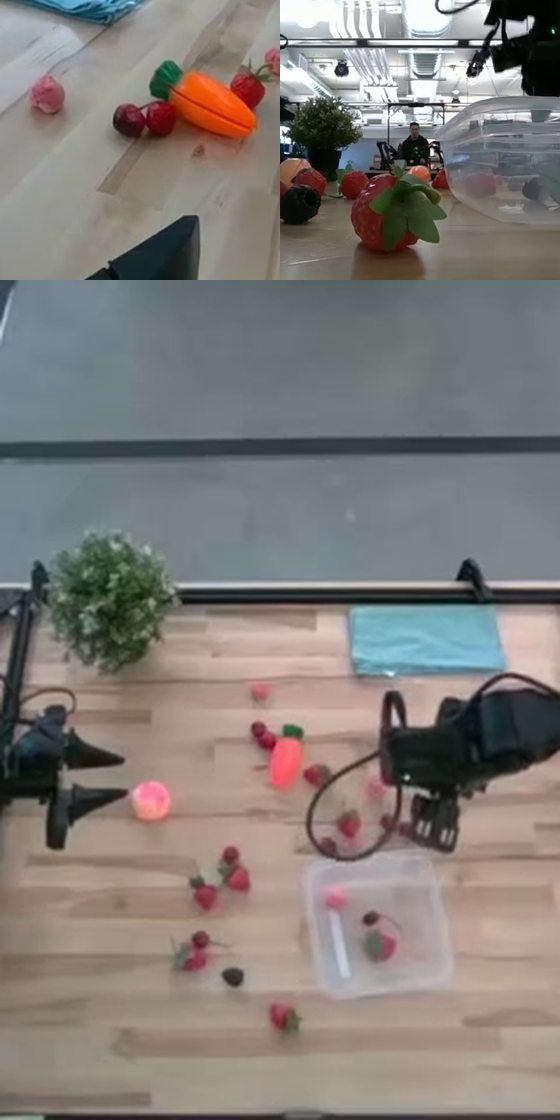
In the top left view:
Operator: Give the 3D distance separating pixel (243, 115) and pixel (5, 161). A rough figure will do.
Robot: ~18cm
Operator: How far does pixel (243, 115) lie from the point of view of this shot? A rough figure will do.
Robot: ~33cm
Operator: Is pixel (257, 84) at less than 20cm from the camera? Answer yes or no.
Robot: No
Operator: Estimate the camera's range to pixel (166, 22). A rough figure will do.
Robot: ~51cm
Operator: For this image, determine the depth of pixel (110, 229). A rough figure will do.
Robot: ~27cm
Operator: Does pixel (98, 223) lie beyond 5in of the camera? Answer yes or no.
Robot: Yes
